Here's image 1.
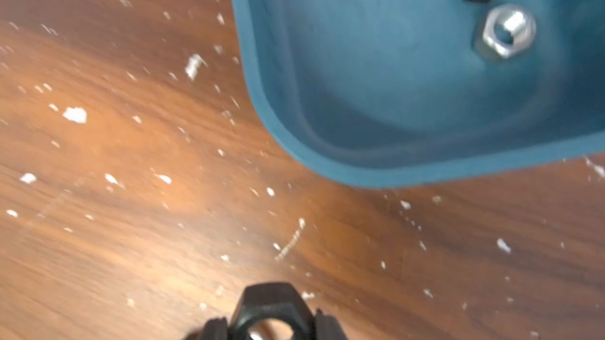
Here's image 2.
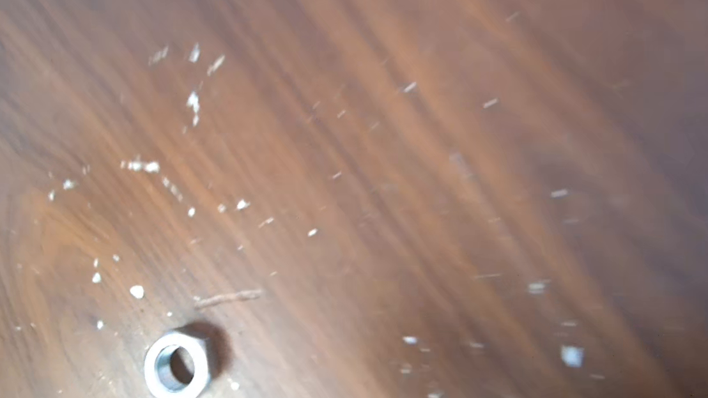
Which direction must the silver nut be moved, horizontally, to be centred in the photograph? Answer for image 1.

Left.

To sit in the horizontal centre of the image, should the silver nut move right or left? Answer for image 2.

Right.

